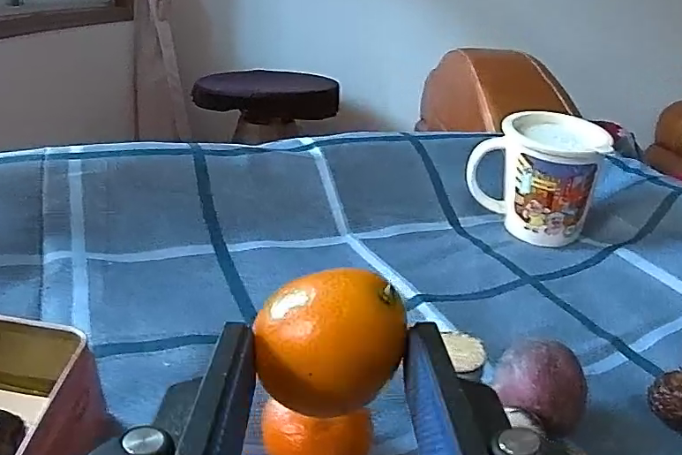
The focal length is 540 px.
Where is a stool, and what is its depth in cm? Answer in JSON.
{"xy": [267, 101], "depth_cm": 210.8}
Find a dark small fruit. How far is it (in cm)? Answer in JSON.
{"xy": [679, 396], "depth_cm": 22.9}
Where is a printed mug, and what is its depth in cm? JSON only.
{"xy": [551, 152], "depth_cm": 40.7}
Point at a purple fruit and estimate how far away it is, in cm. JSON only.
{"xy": [537, 375], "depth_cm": 21.8}
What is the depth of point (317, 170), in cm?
47.0
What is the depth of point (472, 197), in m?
0.500
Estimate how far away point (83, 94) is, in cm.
199.4
